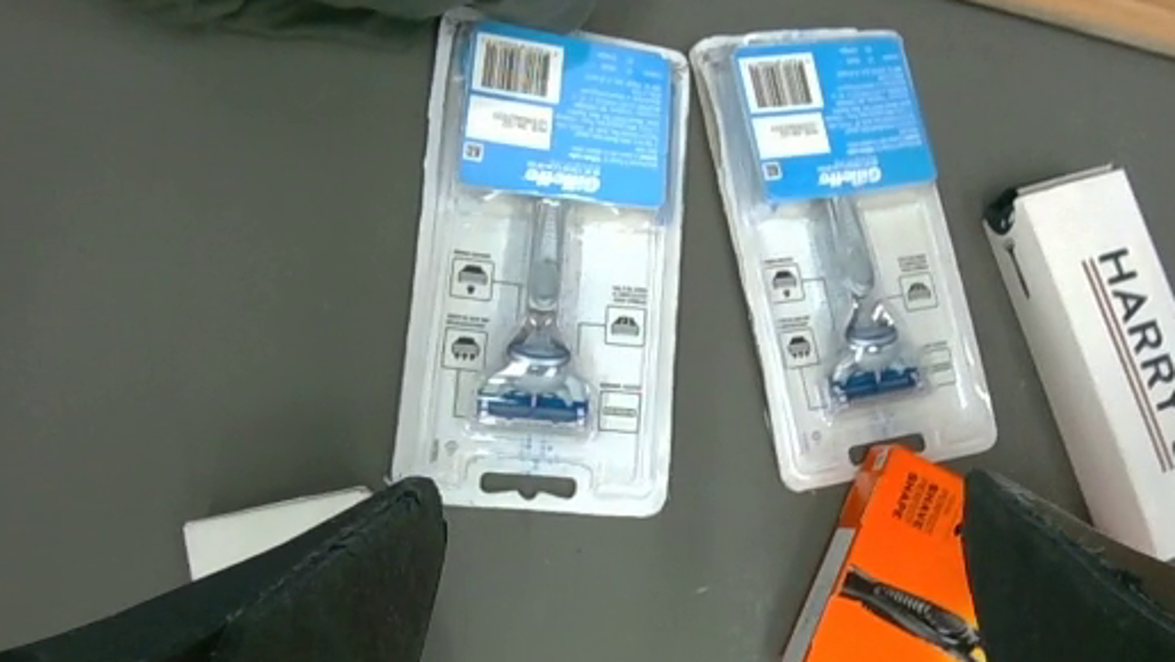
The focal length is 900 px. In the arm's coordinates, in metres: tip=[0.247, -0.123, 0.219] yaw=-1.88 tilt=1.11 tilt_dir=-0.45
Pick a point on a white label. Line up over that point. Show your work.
White label: pixel (496, 119)
Spot straight below the gripper: (558, 546)
Offset right in the picture ≈ -0.032 m
Offset up in the picture ≈ 0.160 m
Picture right, in the arm's axes = (cos(yaw), sin(yaw)) = (cos(-1.88), sin(-1.88)) = (-0.304, -0.953)
Picture up, in the arm's axes = (-sin(yaw), cos(yaw)) = (0.953, -0.304)
Move = offset right * picture right + offset up * picture up = -0.032 * (-0.304, -0.953) + 0.160 * (0.953, -0.304) = (0.162, -0.018) m
Goal = tip + move = (0.247, -0.123) + (0.162, -0.018) = (0.409, -0.141) m
Length of the move = sqrt(0.162^2 + (-0.018)^2) = 0.163 m
Already lined up (within 0.02 m)? 0.163 >= 0.02, so no
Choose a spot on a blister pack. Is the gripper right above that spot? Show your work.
Blister pack: pixel (815, 131)
Spot straight below the gripper: (558, 546)
Offset right in the picture ≈ 0.099 m
Offset up in the picture ≈ 0.171 m
Picture right, in the arm's axes = (cos(yaw), sin(yaw)) = (cos(-1.88), sin(-1.88)) = (-0.304, -0.953)
Picture up, in the arm's axes = (-sin(yaw), cos(yaw)) = (0.953, -0.304)
Move = offset right * picture right + offset up * picture up = 0.099 * (-0.304, -0.953) + 0.171 * (0.953, -0.304) = (0.133, -0.146) m
Goal = tip + move = (0.247, -0.123) + (0.133, -0.146) = (0.380, -0.269) m
Length of the move = sqrt(0.133^2 + (-0.146)^2) = 0.197 m
Lined up (within 0.02 m)? 0.197 >= 0.02, so no
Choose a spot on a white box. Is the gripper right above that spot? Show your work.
White box: pixel (1141, 425)
Spot straight below the gripper: (558, 546)
Offset right in the picture ≈ 0.238 m
Offset up in the picture ≈ 0.050 m
Picture right, in the arm's axes = (cos(yaw), sin(yaw)) = (cos(-1.88), sin(-1.88)) = (-0.304, -0.953)
Picture up, in the arm's axes = (-sin(yaw), cos(yaw)) = (0.953, -0.304)
Move = offset right * picture right + offset up * picture up = 0.238 * (-0.304, -0.953) + 0.050 * (0.953, -0.304) = (-0.025, -0.242) m
Goal = tip + move = (0.247, -0.123) + (-0.025, -0.242) = (0.222, -0.365) m
Length of the move = sqrt((-0.025)^2 + (-0.242)^2) = 0.243 m
Lined up (within 0.02 m)? 0.243 >= 0.02, so no
